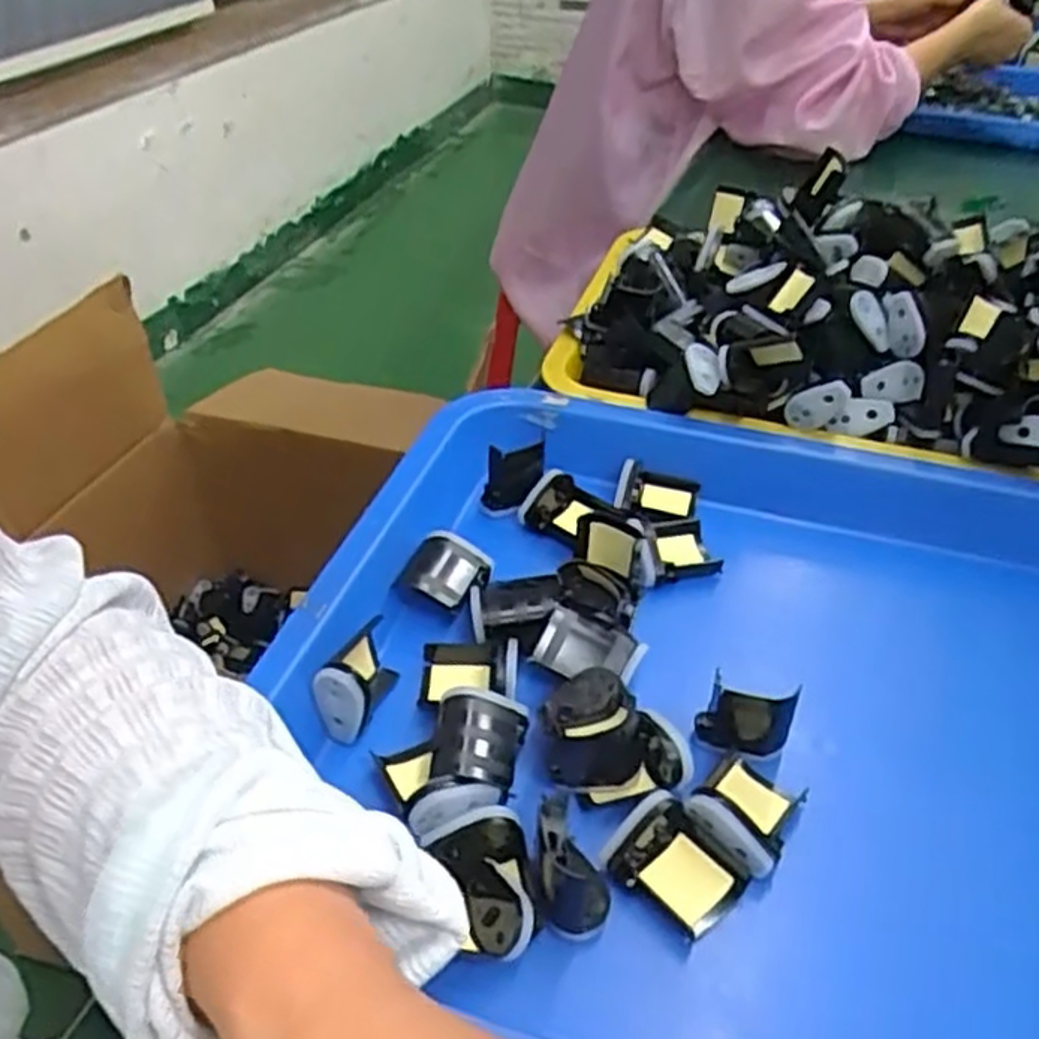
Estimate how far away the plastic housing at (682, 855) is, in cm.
32.4
